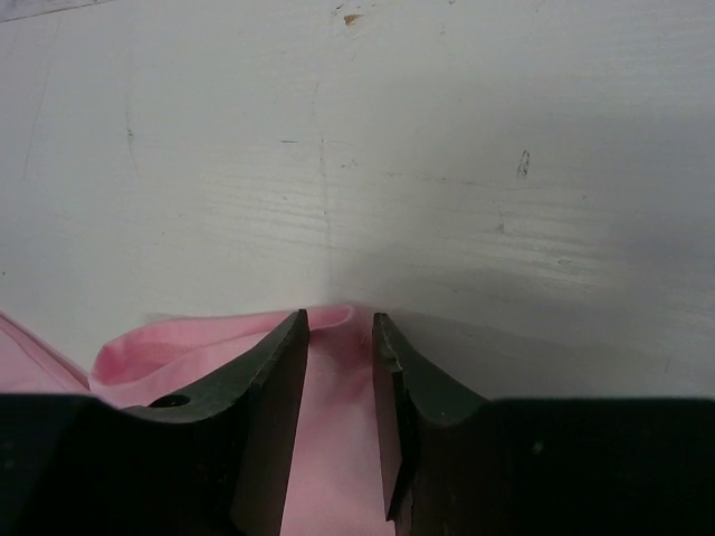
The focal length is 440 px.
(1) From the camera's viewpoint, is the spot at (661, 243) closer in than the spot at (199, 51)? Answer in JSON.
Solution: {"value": true}
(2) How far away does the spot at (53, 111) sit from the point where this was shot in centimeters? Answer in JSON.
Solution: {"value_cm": 25.7}
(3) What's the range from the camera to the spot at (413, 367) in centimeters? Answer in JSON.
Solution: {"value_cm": 9.7}
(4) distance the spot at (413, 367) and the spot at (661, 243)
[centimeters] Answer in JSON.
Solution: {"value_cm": 7.1}
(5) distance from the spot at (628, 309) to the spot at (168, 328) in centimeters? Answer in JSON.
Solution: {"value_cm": 18.8}
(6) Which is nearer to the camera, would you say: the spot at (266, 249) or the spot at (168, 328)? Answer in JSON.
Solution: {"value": "spot at (266, 249)"}
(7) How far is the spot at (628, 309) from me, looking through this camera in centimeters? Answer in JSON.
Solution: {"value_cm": 11.4}
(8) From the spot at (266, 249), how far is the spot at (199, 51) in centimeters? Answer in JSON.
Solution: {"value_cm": 9.5}
